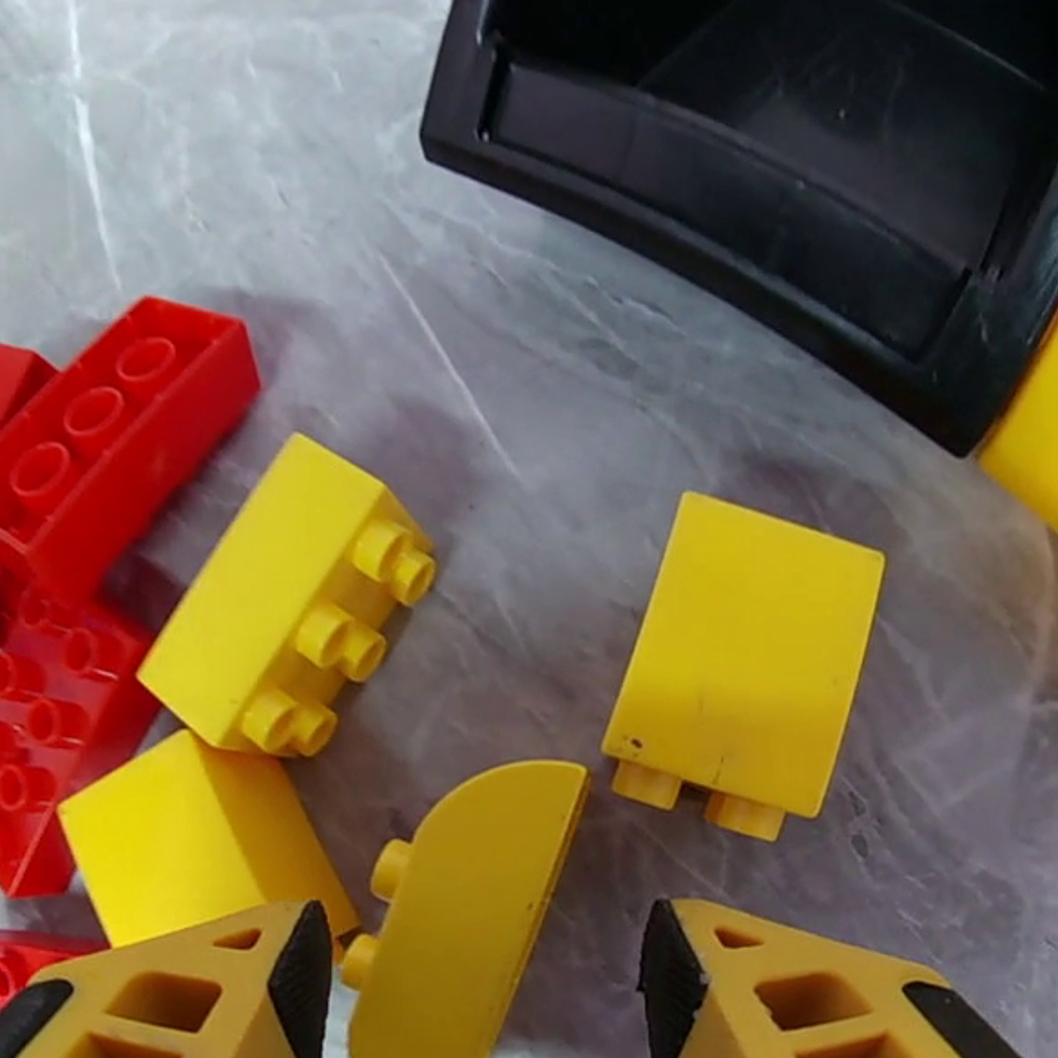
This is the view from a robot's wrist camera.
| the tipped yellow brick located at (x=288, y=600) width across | 4.7 cm |
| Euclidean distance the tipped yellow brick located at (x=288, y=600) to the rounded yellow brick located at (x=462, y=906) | 5.1 cm |
